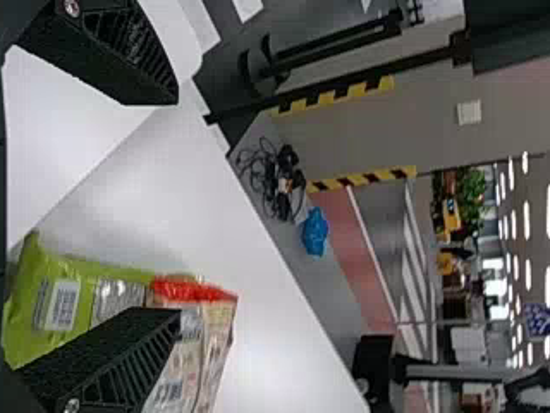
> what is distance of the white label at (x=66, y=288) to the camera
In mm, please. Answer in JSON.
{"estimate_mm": 308}
